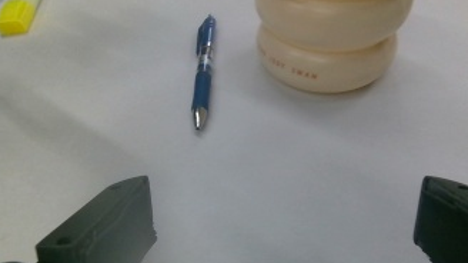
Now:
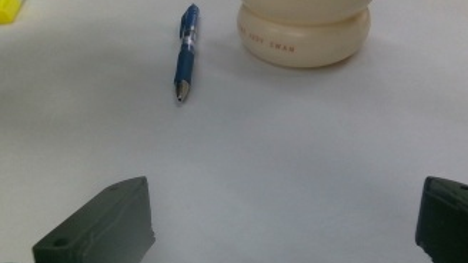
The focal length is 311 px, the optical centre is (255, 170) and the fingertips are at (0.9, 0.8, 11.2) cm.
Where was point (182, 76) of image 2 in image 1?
[199, 101]
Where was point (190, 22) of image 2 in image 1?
[206, 37]
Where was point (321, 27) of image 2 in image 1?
[345, 54]
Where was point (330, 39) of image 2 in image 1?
[353, 66]
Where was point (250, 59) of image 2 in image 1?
[270, 81]
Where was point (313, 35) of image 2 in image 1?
[336, 61]
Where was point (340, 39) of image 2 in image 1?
[363, 66]
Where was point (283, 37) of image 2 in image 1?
[305, 62]
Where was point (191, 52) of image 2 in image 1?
[208, 72]
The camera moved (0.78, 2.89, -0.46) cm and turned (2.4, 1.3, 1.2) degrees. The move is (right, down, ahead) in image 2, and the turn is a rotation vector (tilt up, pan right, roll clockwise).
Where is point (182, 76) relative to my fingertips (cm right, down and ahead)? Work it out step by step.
Match in image 1: (199, 101)
Lens distortion: small
Corrected for the turn = (199, 101) rotated by (-2.4, -1.3, -1.2) degrees = (191, 116)
Parallax in y = 116 - 76 = 40 px
Pixels from centre = 116 - 170 = -54 px
Depth = (focal length * move down - pixels from centre * move ahead) / parallax = (311 * 2.89 - (-54) * (-0.46)) / 40 = (898.79 - 24.84) / 40 = 873.95 / 40 = 21.8 cm
Right of the camera = (x - centre x) * depth / focal length = (182 - 255) * 21.8 / 311 = -5.1 cm
Down from the camera = (y - centre y) * depth / focal length = (76 - 170) * 21.8 / 311 = -6.6 cm
Offset = (right, down, depth) - fingertips = (-5.1, -6.6, 21.8) - (0.9, 0.8, 11.2) = (-6.0, -7.4, 10.6) cm
If I closed now, would that point be between the fingertips? no
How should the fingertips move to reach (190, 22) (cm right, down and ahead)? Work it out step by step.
Match in image 1: (206, 37)
Lens distortion: small
Corrected for the turn = (206, 37) rotated by (-2.4, -1.3, -1.2) degrees = (197, 53)
Parallax in y = 53 - 22 = 31 px
Pixels from centre = 53 - 170 = -117 px
Depth = (focal length * move down - pixels from centre * move ahead) / parallax = (311 * 2.89 - (-117) * (-0.46)) / 31 = (898.79 - 53.82) / 31 = 844.97 / 31 = 27.3 cm
Right of the camera = (x - centre x) * depth / focal length = (190 - 255) * 27.3 / 311 = -5.7 cm
Down from the camera = (y - centre y) * depth / focal length = (22 - 170) * 27.3 / 311 = -13.0 cm
Offset = (right, down, depth) - fingertips = (-5.7, -13.0, 27.3) - (0.9, 0.8, 11.2) = (-6.6, -13.8, 16.1) cm
If I closed now, would that point be between the fingertips? no
